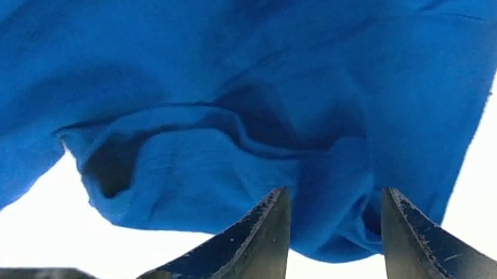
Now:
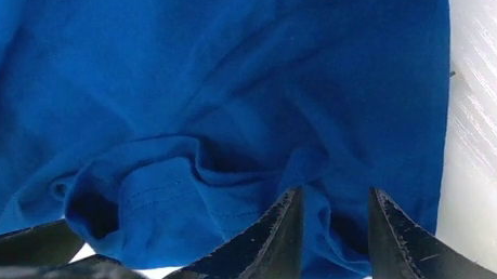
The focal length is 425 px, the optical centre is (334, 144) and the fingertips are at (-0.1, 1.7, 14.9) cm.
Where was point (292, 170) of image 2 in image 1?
[335, 155]
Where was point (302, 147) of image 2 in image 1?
[347, 136]
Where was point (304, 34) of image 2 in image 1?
[371, 41]
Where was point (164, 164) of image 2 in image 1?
[191, 133]
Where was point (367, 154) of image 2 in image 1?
[406, 148]
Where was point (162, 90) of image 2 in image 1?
[206, 65]
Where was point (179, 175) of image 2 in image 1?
[206, 145]
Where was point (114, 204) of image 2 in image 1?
[130, 163]
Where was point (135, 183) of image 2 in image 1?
[155, 146]
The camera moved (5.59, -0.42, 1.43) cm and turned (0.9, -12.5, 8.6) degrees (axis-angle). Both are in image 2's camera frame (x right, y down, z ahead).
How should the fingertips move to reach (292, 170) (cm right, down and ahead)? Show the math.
Match in image 1: (335, 155)
Lens distortion: small
With the camera's turn undone = (335, 155) rotated by (-0.9, 12.5, -8.6) degrees = (431, 155)
Shift in x = 431 - 292 = 139 px
Pixels from centre = 431 - 334 = 97 px
Depth = (focal length * move right - pixels from centre * move ahead) / shift = (425 * 5.59 - 97 * 1.43) / 139 = (2375.75 - 138.71) / 139 = 2237.04 / 139 = 16.1 cm
Right of the camera = (x - centre x) * depth / focal length = (292 - 334) * 16.1 / 425 = -1.6 cm
Down from the camera = (y - centre y) * depth / focal length = (170 - 144) * 16.1 / 425 = 1.0 cm
Offset = (right, down, depth) - fingertips = (-1.6, 1.0, 16.1) - (-0.1, 1.7, 14.9) = (-1.5, -0.7, 1.2) cm
Is that point where the fingertips would close? maybe
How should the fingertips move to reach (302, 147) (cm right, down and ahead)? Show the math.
Match in image 1: (347, 136)
Lens distortion: small
With the camera's turn undone = (347, 136) rotated by (-0.9, 12.5, -8.6) degrees = (441, 134)
Shift in x = 441 - 302 = 139 px
Pixels from centre = 441 - 334 = 107 px
Depth = (focal length * move right - pixels from centre * move ahead) / shift = (425 * 5.59 - 107 * 1.43) / 139 = (2375.75 - 153.01) / 139 = 2222.74 / 139 = 16.0 cm
Right of the camera = (x - centre x) * depth / focal length = (302 - 334) * 16.0 / 425 = -1.2 cm
Down from the camera = (y - centre y) * depth / focal length = (147 - 144) * 16.0 / 425 = 0.1 cm
Offset = (right, down, depth) - fingertips = (-1.2, 0.1, 16.0) - (-0.1, 1.7, 14.9) = (-1.1, -1.6, 1.1) cm
Is that point where the fingertips would close? no
